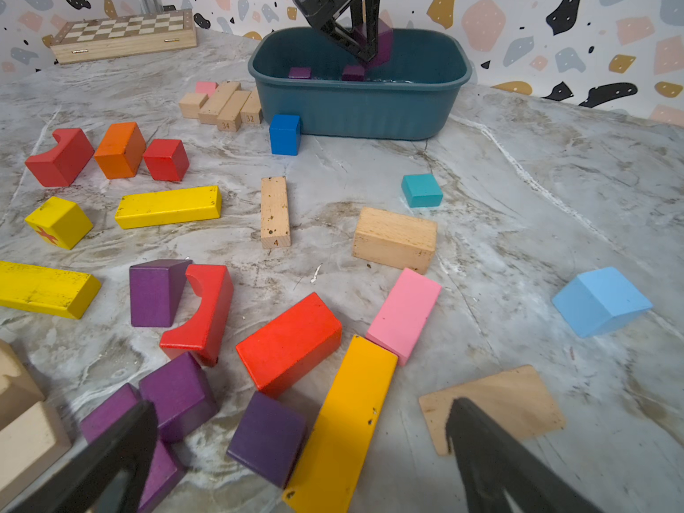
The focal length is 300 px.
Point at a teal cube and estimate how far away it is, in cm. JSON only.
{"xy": [421, 188], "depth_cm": 27.7}
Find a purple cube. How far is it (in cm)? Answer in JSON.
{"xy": [264, 447], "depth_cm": 14.5}
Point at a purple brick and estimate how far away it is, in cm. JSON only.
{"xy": [158, 278], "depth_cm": 21.3}
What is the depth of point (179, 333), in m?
0.184
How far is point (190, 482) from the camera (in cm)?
16.1
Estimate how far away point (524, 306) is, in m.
0.216
